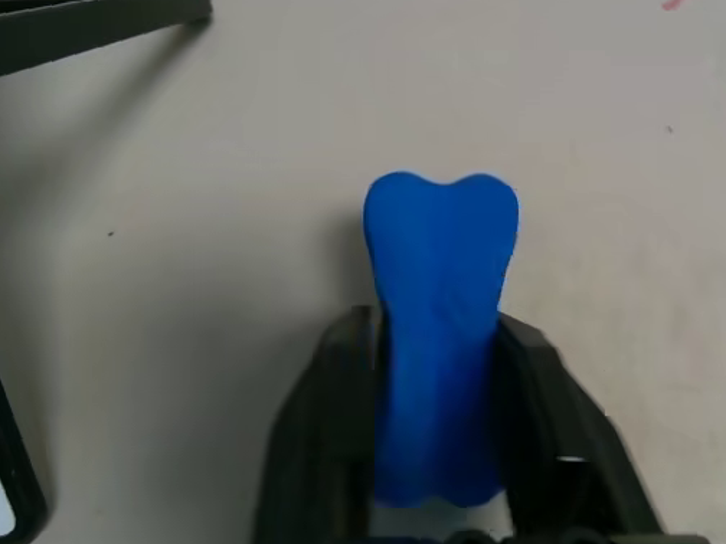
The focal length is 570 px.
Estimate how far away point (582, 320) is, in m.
0.145
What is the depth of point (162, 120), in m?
0.174
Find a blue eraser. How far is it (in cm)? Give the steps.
Location: (437, 330)
Edge pixels: (430, 497), (442, 183)
Size in pixels = √((442 − 430)² + (497 − 183)²) = 314 px
Physical size ≈ 6.4 cm
Depth = focal length × physical size ÷ size in pixels = 570 × 6.4 ÷ 314 = 11.6 cm
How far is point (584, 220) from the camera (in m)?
0.150
